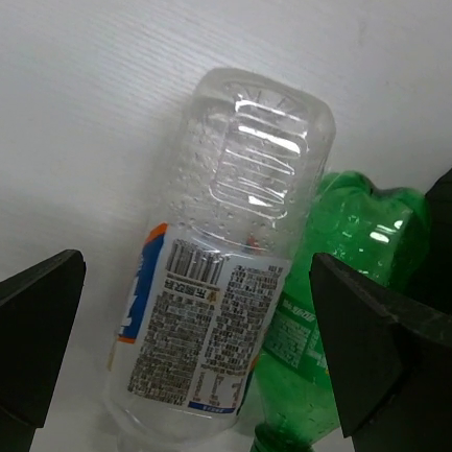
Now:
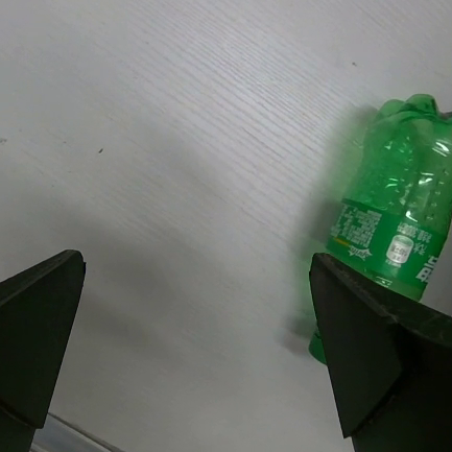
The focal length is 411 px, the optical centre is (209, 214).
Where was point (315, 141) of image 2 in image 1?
hidden
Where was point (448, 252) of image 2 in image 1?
hidden
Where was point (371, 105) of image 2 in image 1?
hidden
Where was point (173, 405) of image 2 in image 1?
out of view
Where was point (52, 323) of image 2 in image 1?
on the gripper
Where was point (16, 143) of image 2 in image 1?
out of view
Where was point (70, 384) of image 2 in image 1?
out of view
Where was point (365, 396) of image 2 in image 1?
on the gripper
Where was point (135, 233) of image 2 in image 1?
out of view
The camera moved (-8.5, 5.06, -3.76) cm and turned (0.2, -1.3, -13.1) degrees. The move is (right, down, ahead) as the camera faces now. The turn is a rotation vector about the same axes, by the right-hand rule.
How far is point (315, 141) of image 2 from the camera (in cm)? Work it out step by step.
Same point in image 1: hidden, so can't triangulate
Estimated depth: about 25.8 cm
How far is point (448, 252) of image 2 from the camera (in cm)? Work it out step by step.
Same point in image 1: hidden, so can't triangulate
Estimated depth: about 27.9 cm
